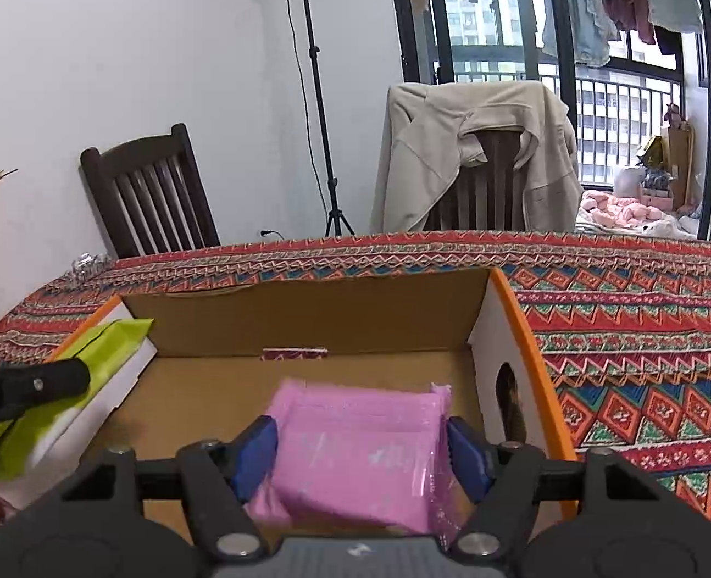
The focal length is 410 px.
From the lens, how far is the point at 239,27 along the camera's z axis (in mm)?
1357

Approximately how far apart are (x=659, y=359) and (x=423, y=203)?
0.846 metres

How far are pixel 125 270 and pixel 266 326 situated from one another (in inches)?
17.17

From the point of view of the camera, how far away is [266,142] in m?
1.630

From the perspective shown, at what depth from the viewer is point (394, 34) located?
61.22 inches

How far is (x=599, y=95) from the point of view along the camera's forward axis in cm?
282.7

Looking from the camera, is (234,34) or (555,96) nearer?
(555,96)

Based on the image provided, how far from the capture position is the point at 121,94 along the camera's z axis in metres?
0.820

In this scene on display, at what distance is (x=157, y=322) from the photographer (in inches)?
13.46

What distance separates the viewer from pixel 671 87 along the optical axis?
2577 mm

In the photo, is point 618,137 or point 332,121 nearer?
point 332,121

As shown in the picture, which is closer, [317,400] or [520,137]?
[317,400]

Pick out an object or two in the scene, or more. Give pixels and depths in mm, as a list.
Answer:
- box (305, 311): 316 mm
- pink packet (354, 459): 113 mm

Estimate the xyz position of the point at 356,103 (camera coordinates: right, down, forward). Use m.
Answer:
(0.004, -0.789, 1.612)

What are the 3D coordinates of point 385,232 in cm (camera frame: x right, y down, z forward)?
(8.4, -15.8, 112.8)

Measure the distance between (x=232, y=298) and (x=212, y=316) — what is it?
0.029 meters

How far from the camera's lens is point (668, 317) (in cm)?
31.2

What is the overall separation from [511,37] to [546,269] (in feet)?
5.710
